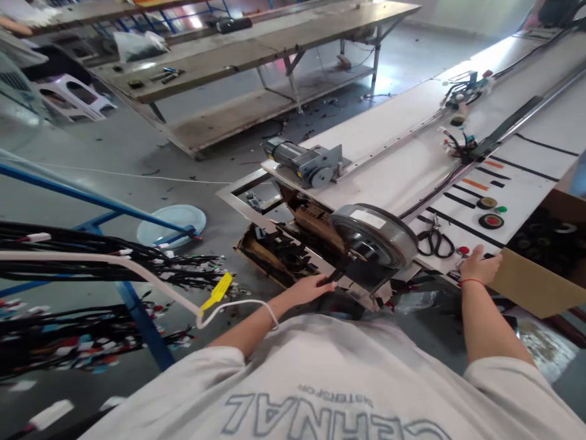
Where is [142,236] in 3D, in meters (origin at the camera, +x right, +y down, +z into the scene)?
(-1.192, 0.183, 2.032)

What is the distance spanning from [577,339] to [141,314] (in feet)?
6.12

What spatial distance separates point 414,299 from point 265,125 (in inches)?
98.94

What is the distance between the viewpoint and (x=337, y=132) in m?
0.83

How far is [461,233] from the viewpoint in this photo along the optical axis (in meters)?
0.49

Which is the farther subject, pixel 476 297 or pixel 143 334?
pixel 143 334

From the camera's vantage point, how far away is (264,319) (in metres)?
0.40

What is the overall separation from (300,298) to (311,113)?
2.59 meters

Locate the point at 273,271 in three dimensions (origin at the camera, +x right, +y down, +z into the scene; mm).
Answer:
(-84, 328, 1041)

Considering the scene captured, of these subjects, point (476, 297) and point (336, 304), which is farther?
point (336, 304)

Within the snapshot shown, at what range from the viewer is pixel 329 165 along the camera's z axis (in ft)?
2.11

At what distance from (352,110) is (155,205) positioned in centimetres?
225.2

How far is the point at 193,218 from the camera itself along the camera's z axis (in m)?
1.82

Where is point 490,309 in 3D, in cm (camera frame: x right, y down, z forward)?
(34.9, 21.2, 29.7)

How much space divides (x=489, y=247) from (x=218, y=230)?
1.83 meters

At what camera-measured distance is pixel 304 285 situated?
46.1 centimetres

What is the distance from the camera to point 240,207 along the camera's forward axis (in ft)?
2.45

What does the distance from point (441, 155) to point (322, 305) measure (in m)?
1.14

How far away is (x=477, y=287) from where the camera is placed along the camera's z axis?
355 millimetres

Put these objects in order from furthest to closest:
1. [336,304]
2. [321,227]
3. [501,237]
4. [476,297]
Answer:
[336,304] → [321,227] → [501,237] → [476,297]

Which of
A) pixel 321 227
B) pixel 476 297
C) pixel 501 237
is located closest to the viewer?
pixel 476 297

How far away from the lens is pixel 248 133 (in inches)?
91.61
